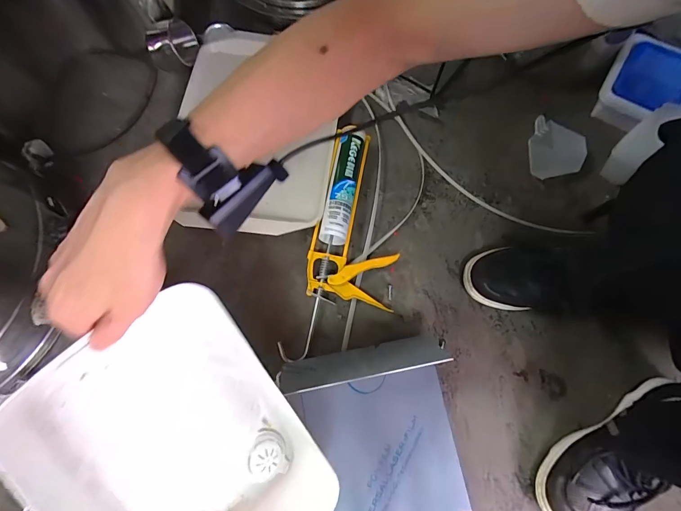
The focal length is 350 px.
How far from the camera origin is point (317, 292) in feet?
1.840

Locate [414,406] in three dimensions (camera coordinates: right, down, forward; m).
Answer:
(0.105, 0.216, 0.498)

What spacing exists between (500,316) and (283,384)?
37.5 cm

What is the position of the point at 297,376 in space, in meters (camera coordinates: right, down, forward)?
(-0.055, 0.157, 0.451)

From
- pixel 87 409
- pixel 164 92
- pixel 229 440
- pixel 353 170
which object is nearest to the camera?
pixel 87 409

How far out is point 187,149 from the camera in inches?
9.22

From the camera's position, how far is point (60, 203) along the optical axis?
600 mm

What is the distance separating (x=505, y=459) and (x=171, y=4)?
1.005 meters

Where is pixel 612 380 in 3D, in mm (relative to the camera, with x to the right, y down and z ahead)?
(430, 197, 550)

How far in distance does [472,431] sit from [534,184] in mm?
451

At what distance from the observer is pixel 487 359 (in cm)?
55.2

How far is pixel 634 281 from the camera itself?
1.566 ft

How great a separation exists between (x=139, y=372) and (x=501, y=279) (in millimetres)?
522

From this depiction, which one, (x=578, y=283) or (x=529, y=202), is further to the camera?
(x=529, y=202)

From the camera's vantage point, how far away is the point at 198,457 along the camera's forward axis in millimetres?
428

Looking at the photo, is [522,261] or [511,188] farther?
[511,188]

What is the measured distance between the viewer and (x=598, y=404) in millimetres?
536

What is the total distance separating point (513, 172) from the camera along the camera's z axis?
26.27 inches

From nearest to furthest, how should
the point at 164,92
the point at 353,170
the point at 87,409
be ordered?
1. the point at 87,409
2. the point at 353,170
3. the point at 164,92

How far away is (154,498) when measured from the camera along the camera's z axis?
0.392 m

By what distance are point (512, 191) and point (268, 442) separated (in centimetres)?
59.0

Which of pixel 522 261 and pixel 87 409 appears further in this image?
pixel 522 261

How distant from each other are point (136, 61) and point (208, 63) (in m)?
0.175
